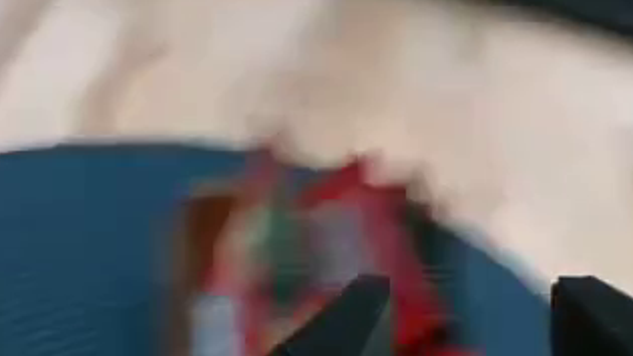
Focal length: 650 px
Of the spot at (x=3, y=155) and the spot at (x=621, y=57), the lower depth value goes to the spot at (x=3, y=155).
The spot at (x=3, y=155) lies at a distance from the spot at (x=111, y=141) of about 42 millimeters.
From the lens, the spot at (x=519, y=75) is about 407 millimeters away.
